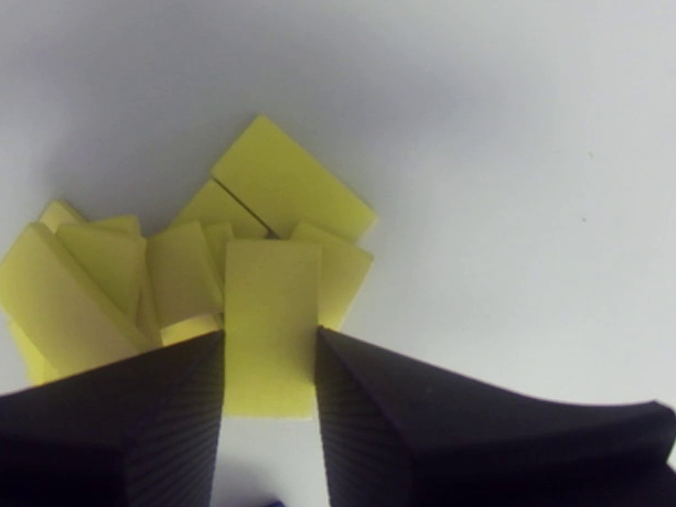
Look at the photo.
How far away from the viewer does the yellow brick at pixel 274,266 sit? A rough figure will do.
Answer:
13 centimetres
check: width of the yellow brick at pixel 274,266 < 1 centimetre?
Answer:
no
